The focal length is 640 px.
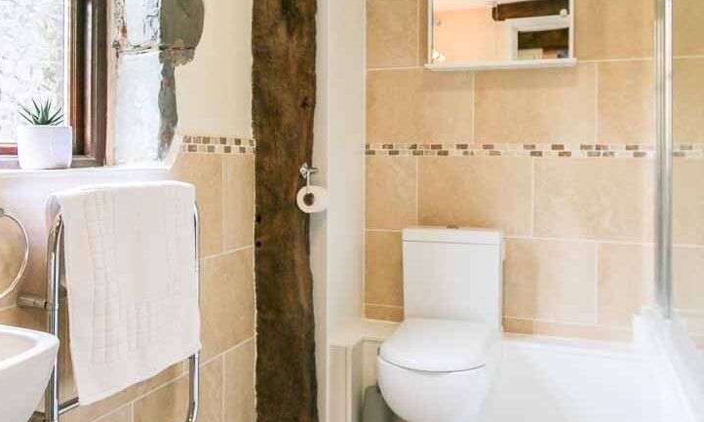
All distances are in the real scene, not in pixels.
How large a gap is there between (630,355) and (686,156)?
818 mm

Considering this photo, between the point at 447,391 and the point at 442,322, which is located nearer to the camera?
the point at 447,391

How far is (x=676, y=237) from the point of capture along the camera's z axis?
2.33 meters

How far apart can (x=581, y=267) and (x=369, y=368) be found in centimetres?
97

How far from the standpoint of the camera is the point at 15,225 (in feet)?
4.61

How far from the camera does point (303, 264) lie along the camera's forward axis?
97.0 inches

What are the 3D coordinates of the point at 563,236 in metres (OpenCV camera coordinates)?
(0.87, 0.09, 2.75)

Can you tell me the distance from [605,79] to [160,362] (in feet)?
6.71

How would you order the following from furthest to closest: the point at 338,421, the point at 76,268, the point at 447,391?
the point at 338,421 > the point at 447,391 > the point at 76,268

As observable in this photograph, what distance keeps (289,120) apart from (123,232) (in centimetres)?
100

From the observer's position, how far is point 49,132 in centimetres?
153

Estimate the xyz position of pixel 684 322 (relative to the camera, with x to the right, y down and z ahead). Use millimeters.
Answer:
(1067, 349, 2189)

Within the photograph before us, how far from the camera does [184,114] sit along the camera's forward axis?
1957 mm

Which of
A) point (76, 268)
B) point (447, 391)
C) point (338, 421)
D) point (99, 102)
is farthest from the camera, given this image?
point (338, 421)

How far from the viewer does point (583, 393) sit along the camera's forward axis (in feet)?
8.52

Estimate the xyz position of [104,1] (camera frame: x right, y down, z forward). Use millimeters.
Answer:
(-757, -641, 1854)

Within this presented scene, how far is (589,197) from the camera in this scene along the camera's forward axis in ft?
8.88

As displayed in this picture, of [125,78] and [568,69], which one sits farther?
[568,69]

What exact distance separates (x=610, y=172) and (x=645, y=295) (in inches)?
19.9

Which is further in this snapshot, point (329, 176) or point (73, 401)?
point (329, 176)

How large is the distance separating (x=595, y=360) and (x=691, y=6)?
133 cm

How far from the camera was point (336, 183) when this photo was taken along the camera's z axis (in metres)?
2.64

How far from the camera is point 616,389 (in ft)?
8.40
